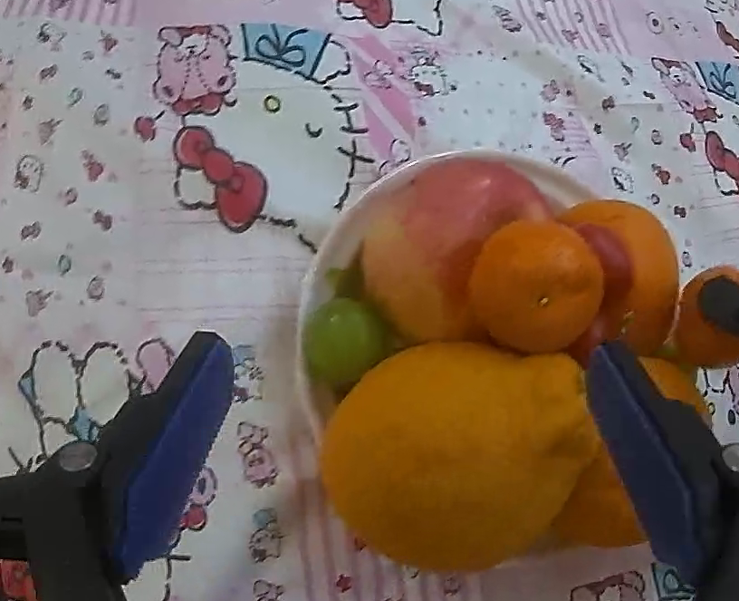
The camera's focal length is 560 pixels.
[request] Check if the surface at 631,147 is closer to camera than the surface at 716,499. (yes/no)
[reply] No.
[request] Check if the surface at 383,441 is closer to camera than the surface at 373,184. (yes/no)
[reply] Yes.
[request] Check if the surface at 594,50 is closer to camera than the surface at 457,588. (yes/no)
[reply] No.
